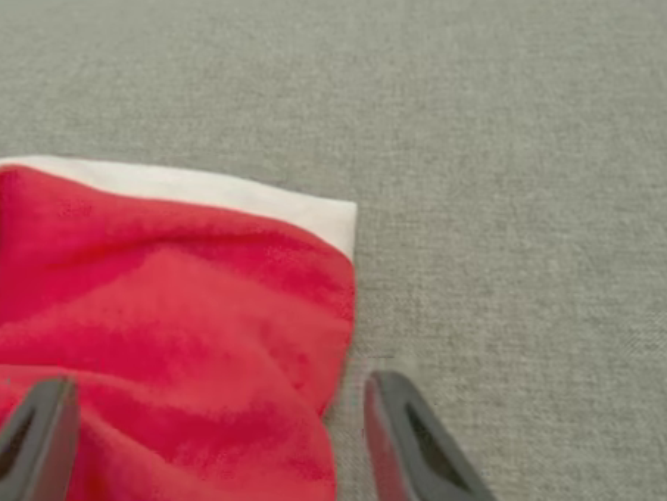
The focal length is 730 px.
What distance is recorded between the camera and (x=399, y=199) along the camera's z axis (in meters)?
0.203

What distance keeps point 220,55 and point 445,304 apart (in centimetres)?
14.3

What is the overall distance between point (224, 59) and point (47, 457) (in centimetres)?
20.4

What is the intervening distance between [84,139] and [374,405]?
0.165 metres

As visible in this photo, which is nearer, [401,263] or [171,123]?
[401,263]

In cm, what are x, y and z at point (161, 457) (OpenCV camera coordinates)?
(-3.0, 3.6, 12.0)

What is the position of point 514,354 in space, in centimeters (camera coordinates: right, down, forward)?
(4.0, 2.3, 16.5)

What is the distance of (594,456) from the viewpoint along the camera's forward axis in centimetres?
14.7

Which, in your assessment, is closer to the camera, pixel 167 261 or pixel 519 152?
pixel 167 261

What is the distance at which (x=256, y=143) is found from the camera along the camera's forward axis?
0.226 meters

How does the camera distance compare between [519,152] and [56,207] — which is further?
[519,152]

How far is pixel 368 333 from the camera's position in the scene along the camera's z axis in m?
0.170

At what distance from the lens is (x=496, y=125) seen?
8.90 inches

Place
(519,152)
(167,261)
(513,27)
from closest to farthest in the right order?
(167,261) < (519,152) < (513,27)

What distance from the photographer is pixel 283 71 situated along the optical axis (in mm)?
259

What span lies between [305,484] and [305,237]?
0.059 metres

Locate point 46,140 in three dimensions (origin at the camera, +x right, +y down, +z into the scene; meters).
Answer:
(-0.093, -0.036, 0.234)

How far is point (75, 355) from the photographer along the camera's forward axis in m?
0.137

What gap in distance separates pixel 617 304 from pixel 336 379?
0.225 ft

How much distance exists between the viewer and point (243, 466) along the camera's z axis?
0.122 metres

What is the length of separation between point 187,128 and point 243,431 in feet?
0.433

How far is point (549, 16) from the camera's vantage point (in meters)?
0.278

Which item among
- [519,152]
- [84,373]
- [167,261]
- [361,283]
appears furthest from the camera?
[519,152]
